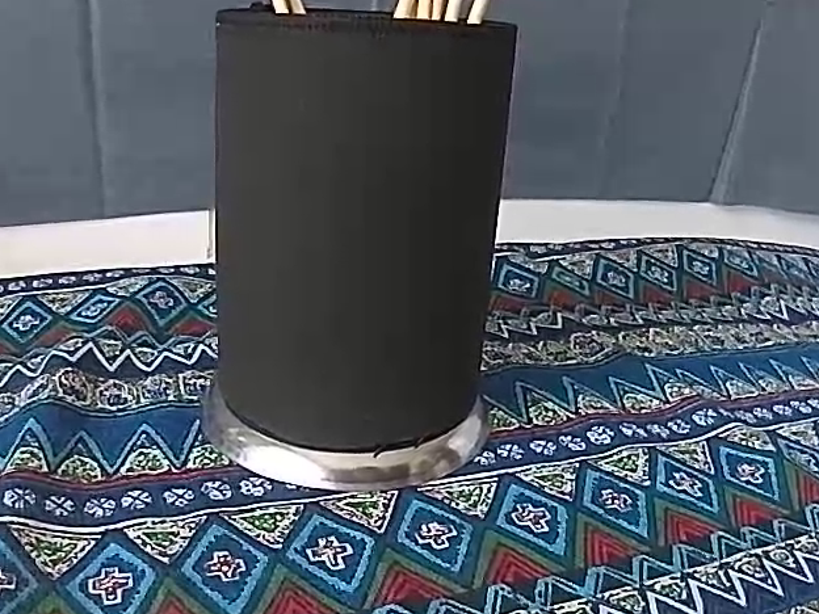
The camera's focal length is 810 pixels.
the black cylindrical holder at column 360, row 127 measured width (m) = 0.099
